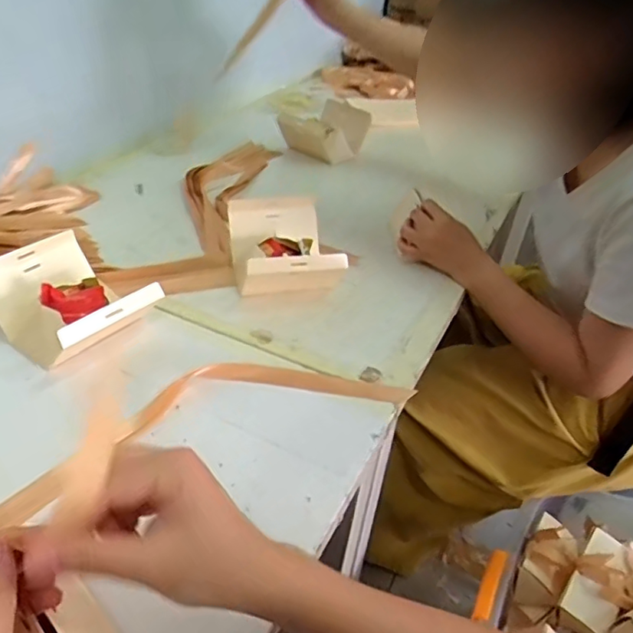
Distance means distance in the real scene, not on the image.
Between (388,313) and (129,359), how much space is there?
322 mm

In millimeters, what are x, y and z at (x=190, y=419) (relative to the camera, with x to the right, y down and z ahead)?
(-126, 103, 568)

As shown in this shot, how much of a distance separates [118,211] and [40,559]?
69.4 centimetres

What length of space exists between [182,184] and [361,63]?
86.4 cm

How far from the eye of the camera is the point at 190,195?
931 mm

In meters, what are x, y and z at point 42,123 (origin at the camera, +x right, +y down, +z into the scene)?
(-0.445, -0.313, 0.926)

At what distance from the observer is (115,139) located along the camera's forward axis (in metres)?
1.023

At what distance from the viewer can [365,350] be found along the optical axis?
681mm

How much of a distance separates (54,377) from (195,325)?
169mm

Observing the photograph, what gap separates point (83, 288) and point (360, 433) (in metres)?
0.366

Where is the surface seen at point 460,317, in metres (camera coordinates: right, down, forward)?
(0.282, 0.002, 1.112)

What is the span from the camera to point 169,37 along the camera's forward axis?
1.053m

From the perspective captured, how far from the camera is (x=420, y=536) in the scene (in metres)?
1.170

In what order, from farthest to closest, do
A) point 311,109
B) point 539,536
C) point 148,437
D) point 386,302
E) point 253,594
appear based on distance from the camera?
1. point 311,109
2. point 539,536
3. point 386,302
4. point 148,437
5. point 253,594

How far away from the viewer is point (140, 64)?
102.8 centimetres

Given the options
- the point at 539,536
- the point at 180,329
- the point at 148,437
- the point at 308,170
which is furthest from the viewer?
the point at 308,170

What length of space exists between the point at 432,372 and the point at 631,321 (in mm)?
327

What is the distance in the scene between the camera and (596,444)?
0.861 meters

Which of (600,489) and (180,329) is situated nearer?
(180,329)

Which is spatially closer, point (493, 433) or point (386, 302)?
point (386, 302)

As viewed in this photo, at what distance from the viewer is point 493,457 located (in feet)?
2.995

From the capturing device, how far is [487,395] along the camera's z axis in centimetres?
90.5

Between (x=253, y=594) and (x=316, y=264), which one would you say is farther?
(x=316, y=264)
